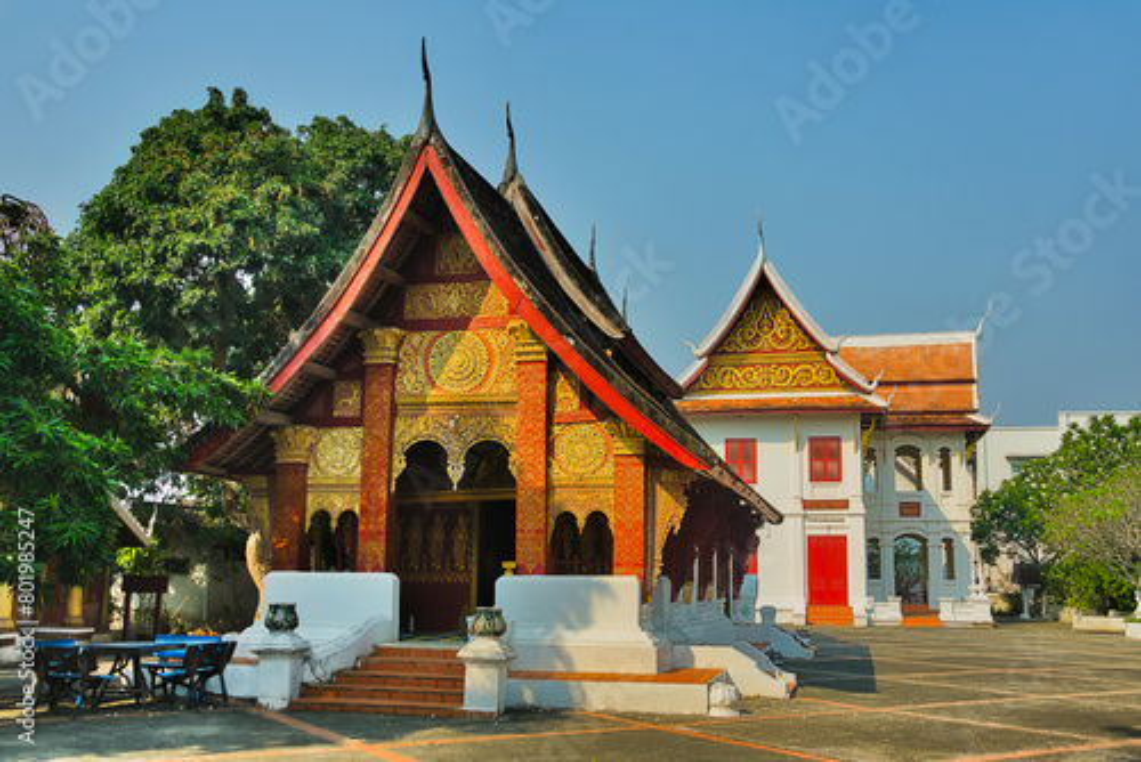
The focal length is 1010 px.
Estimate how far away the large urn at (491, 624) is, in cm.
1021.9
